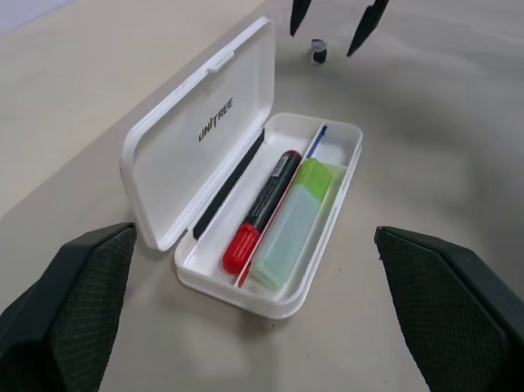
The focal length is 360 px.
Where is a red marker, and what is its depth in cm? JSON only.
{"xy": [246, 238], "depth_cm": 23.5}
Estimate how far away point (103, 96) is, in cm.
41.6
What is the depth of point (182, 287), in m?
0.232
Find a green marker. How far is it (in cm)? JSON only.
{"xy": [274, 260], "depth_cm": 22.2}
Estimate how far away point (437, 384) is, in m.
0.073
